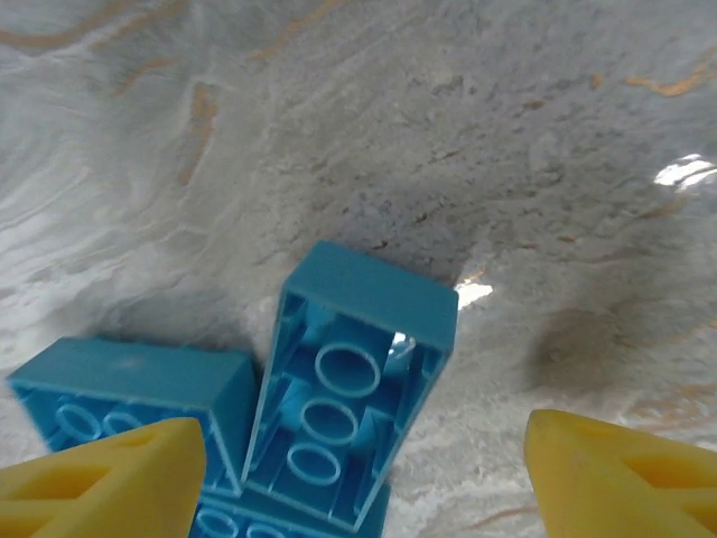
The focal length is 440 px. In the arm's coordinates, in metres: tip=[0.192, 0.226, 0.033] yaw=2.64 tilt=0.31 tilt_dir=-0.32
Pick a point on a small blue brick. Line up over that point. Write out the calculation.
Small blue brick: pixel (364, 330)
Going straight down, the gripper lands at: (365, 435)
Gap right in the picture ≈ 0.000 m
Gap up in the picture ≈ 0.026 m
Picture right, in the arm's axes = (cos(yaw), sin(yaw)) = (cos(2.64), sin(2.64)) = (-0.877, 0.481)
Picture up, in the arm's axes = (-sin(yaw), cos(yaw)) = (-0.481, -0.877)
Move = gap right × picture right + gap up × picture up = 0.000 × (-0.877, 0.481) + 0.026 × (-0.481, -0.877) = (-0.013, -0.023) m
Goal = tip + move = (0.192, 0.226) + (-0.013, -0.023) = (0.179, 0.203) m
Length of the move = √((-0.013)² + (-0.023)²) = 0.026 m
Already lined up (within 0.02 m)? 0.026 ≥ 0.02, so no
